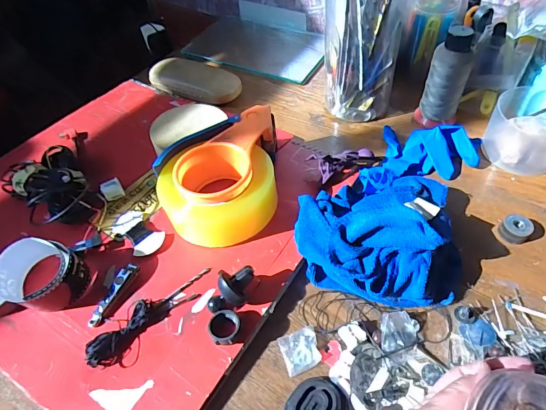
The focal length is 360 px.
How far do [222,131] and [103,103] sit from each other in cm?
26.4

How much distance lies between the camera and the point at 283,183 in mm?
448

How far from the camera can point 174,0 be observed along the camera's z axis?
0.828 metres

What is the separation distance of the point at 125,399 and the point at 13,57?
123.7 centimetres

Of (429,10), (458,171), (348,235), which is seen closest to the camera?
(348,235)

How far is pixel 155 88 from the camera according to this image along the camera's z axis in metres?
0.584

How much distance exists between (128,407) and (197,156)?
237 mm

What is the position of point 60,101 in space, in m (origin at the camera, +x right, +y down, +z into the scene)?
(-0.724, -0.355, 1.282)

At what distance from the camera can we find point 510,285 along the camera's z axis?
335mm

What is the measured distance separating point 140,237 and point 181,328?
0.381 ft

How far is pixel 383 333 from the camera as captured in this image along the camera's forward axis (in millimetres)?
302

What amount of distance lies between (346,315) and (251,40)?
62.5 centimetres

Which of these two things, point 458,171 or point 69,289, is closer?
point 69,289

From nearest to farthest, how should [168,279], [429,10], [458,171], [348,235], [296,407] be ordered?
[296,407], [348,235], [168,279], [458,171], [429,10]

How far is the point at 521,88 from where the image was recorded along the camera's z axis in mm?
453

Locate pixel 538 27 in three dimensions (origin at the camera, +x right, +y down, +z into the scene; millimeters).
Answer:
(291, -194, 373)

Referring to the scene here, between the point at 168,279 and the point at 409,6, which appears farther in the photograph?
the point at 409,6

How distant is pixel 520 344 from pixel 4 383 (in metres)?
0.441

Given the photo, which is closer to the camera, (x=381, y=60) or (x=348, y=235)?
(x=348, y=235)

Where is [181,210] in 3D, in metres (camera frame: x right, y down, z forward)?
(-0.091, 0.005, 0.367)

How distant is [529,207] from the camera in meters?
0.394

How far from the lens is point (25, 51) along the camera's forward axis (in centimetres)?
118.7

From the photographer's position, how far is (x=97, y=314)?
0.334 m
